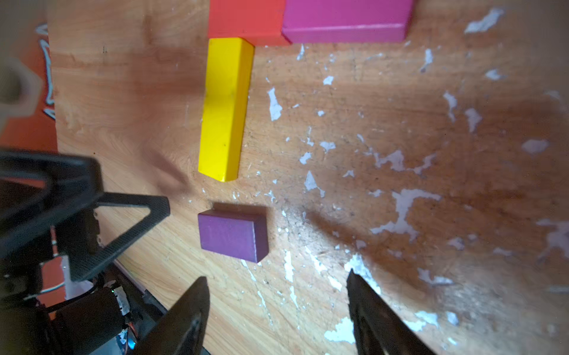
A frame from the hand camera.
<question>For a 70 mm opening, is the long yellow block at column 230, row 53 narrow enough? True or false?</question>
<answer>True</answer>
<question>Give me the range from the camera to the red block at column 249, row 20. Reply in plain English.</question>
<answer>Roughly 120 mm.</answer>
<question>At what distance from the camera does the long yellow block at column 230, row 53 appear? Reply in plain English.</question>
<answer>133 mm or so.</answer>
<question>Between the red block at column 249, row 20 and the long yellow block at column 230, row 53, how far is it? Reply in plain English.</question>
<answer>Around 23 mm.</answer>
